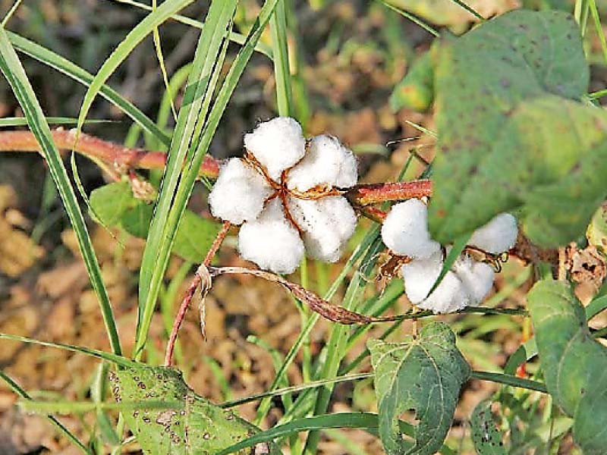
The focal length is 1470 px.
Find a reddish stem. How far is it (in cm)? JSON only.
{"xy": [192, 293], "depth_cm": 64.8}
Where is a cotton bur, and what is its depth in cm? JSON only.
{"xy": [287, 196], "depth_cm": 65.2}
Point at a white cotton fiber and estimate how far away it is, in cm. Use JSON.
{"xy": [272, 240], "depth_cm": 63.6}
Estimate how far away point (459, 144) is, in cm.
49.2
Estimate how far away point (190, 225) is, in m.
0.811
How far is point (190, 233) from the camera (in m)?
0.811
